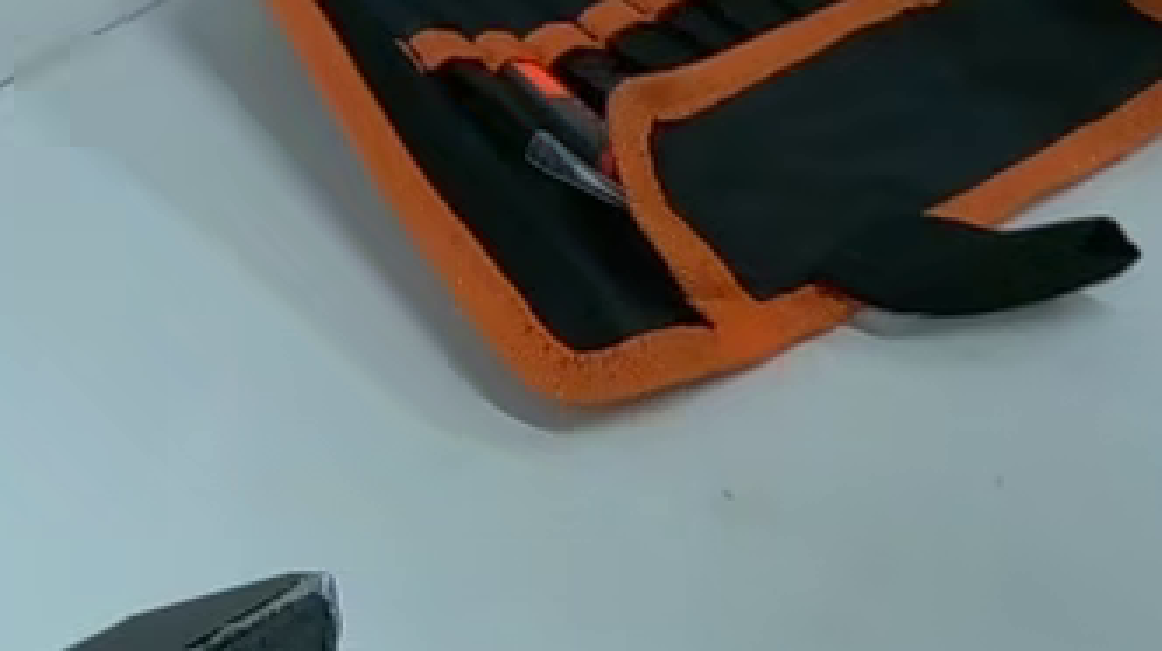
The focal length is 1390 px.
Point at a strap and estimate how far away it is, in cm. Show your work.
Pixel: (981, 260)
Edges: (824, 267), (1128, 267)
Span in pixels = 1128 - 824 = 304 px
Physical span: about 5.4 cm
Depth = focal length * physical span / span in pixels = 1390 * 5.4 / 304 = 24.7 cm
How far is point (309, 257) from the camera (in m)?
0.26
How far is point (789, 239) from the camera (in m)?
0.26
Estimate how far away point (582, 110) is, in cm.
28.3
